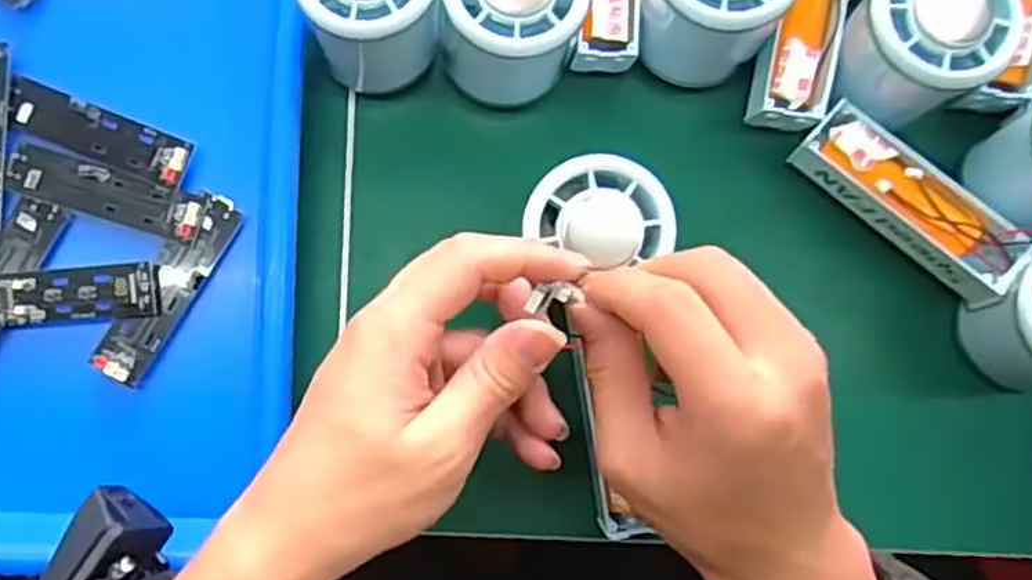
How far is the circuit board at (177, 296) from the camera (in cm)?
37.6
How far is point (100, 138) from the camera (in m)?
0.375
